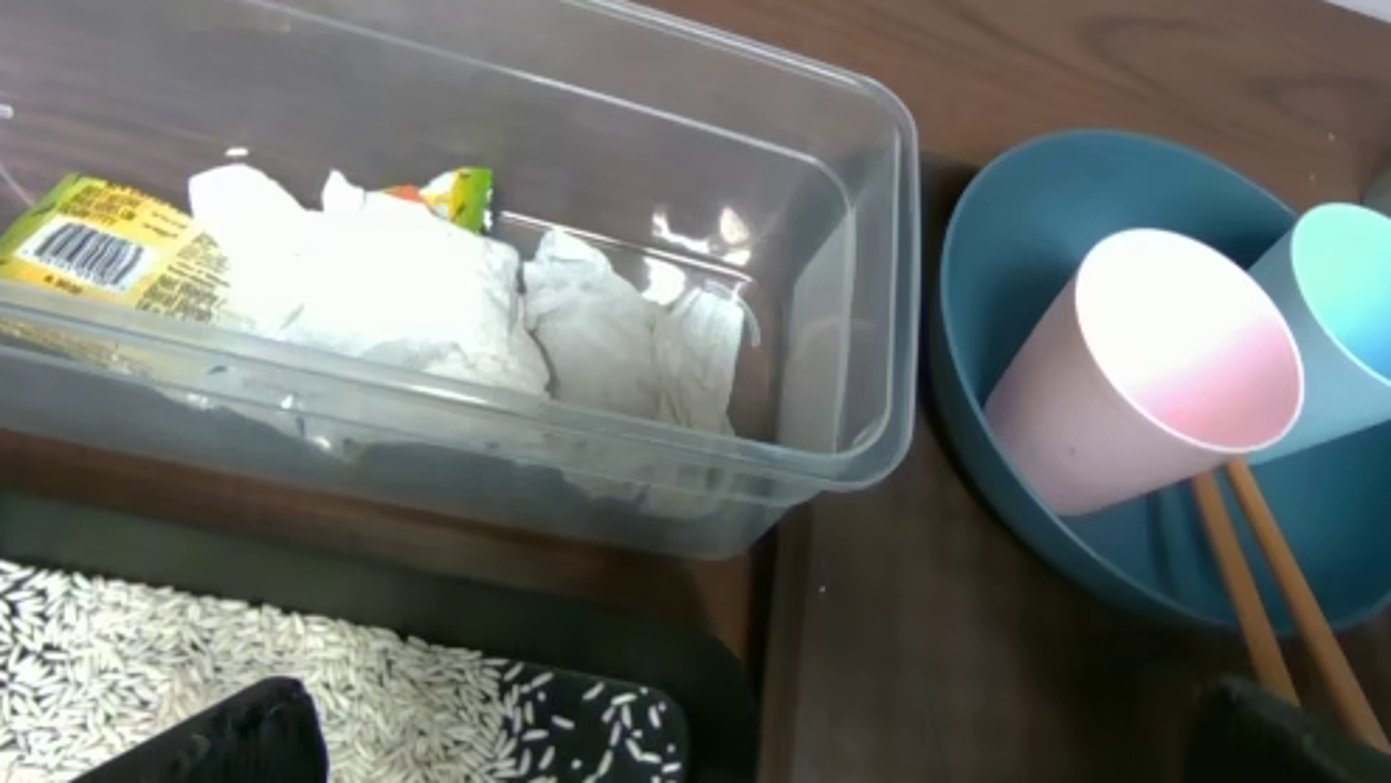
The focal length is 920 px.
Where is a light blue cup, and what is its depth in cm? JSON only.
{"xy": [1369, 294], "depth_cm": 33.1}
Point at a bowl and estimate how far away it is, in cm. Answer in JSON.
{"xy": [1082, 187], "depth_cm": 37.5}
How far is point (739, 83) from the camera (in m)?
0.272
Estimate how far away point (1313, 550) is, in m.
0.330
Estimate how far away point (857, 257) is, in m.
0.271
